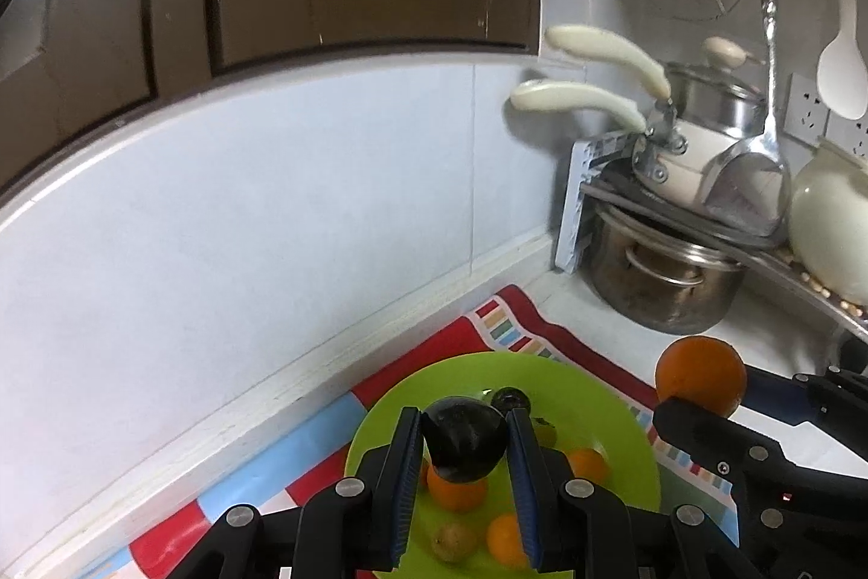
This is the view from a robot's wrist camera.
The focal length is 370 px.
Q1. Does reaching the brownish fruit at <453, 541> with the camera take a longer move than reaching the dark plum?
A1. yes

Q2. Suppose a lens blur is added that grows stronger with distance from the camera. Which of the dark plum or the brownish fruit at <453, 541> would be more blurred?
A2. the brownish fruit

